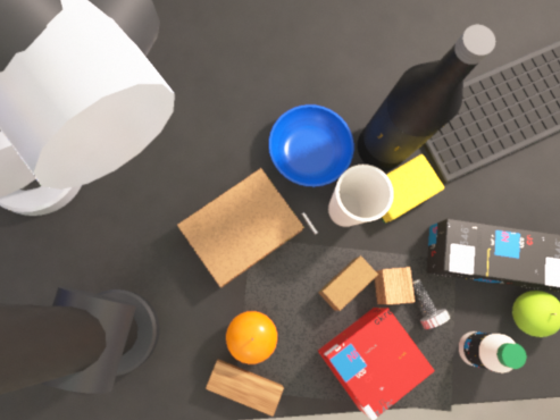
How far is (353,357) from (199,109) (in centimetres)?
41.4

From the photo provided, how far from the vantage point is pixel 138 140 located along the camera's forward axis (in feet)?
1.147

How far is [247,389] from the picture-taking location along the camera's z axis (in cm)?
63.2

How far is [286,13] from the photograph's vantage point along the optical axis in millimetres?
768

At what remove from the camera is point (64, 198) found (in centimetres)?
65.7

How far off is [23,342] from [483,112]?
686mm

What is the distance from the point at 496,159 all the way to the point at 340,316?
13.12 inches

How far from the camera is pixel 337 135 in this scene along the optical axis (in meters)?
0.722

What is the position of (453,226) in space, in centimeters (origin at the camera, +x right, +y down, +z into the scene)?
(23.3, 2.2, 65.8)

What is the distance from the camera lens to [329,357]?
1.982 ft

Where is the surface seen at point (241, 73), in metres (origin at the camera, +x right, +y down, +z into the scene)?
(-0.059, -0.209, 0.743)

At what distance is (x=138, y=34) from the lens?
1.082ft

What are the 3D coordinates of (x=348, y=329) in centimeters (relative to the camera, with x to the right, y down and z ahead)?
(9.3, 16.4, 66.5)

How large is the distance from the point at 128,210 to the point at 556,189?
0.639m

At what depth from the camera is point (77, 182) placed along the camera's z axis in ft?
1.116

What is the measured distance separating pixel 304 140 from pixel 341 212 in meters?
0.156

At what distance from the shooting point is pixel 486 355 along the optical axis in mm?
618
